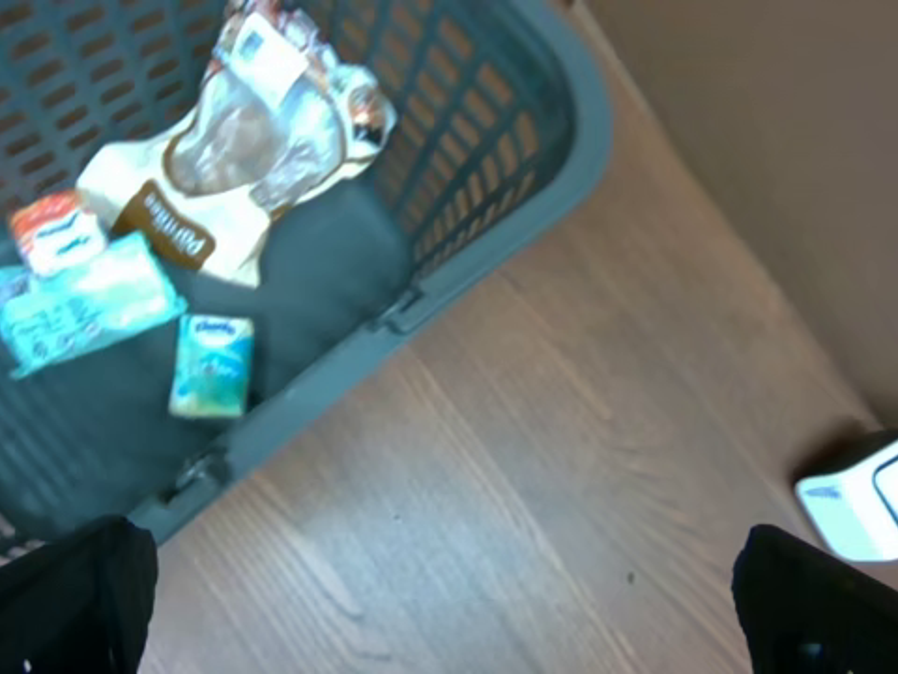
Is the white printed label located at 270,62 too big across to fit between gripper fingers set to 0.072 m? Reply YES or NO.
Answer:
NO.
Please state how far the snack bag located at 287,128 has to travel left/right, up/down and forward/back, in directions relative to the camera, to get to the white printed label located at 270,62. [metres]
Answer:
0.009 m left; 0.040 m up; 0.013 m back.
